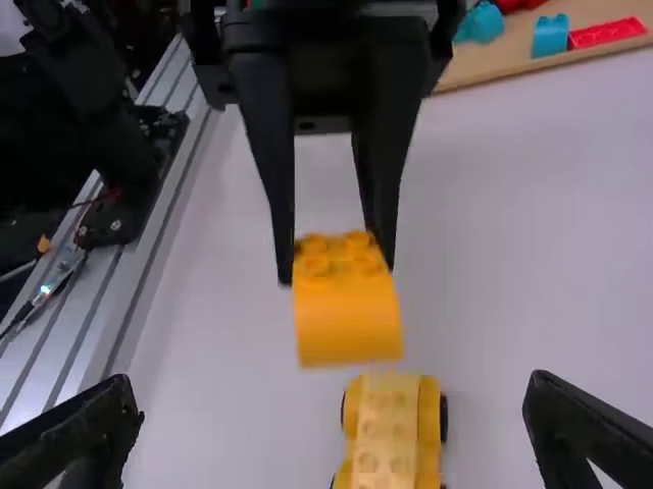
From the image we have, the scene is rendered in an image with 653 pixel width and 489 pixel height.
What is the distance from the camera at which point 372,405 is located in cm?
21.8

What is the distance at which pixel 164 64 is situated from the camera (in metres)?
0.60

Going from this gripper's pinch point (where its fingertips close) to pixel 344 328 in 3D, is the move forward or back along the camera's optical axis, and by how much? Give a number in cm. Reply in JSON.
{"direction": "forward", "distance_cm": 2.1}

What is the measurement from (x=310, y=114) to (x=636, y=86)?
363mm

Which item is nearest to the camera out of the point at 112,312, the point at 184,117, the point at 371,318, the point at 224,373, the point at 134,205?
the point at 371,318

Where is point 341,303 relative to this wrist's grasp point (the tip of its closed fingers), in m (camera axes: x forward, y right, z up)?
(0.024, 0.003, 0.019)

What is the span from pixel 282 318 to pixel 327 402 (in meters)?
0.08

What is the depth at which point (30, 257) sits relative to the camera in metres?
0.51

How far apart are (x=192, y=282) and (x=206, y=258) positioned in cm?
2.8

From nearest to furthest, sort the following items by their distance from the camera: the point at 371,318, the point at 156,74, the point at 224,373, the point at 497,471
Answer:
1. the point at 371,318
2. the point at 497,471
3. the point at 224,373
4. the point at 156,74

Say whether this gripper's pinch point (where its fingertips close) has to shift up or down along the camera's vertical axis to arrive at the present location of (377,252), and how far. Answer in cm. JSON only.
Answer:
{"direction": "up", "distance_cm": 3.4}

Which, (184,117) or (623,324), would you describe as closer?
(623,324)

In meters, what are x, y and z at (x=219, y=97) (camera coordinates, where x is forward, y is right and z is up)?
(0.167, -0.045, 0.064)

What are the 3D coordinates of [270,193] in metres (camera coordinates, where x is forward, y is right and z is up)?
(0.135, -0.019, 0.019)

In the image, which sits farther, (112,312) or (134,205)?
(134,205)

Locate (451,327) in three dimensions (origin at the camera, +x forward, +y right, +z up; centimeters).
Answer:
(27.7, 8.6, -5.4)

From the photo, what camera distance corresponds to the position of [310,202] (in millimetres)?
393

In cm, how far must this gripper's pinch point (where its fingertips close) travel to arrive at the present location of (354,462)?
13.3

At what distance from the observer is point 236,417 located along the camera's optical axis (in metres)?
0.28

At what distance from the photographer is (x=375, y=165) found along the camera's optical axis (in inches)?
5.49

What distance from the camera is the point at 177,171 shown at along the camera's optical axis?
0.44 m

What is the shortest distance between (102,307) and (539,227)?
36.1 centimetres

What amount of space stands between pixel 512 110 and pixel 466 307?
0.23 metres

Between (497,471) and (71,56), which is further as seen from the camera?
(71,56)

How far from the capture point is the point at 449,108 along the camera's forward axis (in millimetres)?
420

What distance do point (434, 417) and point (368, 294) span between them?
13.1cm

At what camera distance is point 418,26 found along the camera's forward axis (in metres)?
0.13
